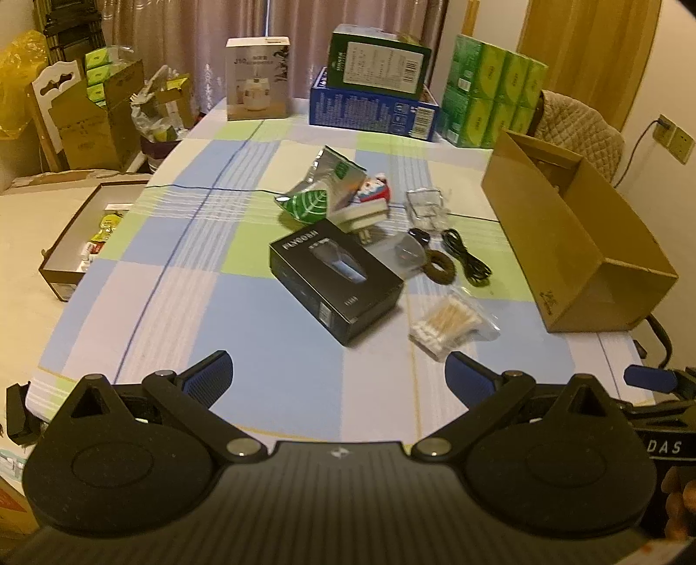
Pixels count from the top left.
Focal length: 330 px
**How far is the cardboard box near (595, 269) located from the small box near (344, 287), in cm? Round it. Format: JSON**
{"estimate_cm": 28}

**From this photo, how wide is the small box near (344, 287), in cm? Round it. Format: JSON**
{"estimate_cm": 9}

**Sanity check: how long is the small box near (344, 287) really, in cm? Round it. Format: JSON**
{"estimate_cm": 13}

